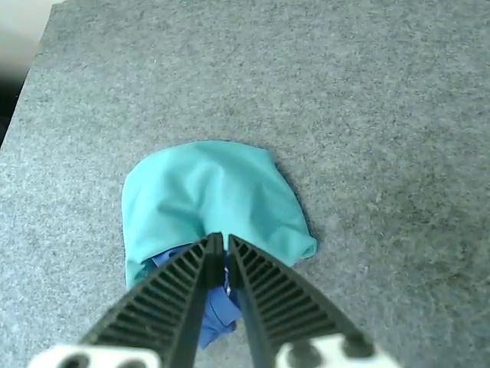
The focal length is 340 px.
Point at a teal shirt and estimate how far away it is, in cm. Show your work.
Location: (191, 191)
Endpoints: (123, 220), (295, 196)
Size in pixels = √((295 - 123)² + (220 - 196)²) = 174 px
Physical size ≈ 15.9 cm
Depth = focal length × physical size / size in pixels = 340 × 15.9 / 174 = 31.1 cm
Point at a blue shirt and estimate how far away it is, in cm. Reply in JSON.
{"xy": [222, 310], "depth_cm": 28.7}
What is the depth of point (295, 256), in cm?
30.5
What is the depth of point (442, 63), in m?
0.357
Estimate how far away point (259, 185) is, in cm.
31.4
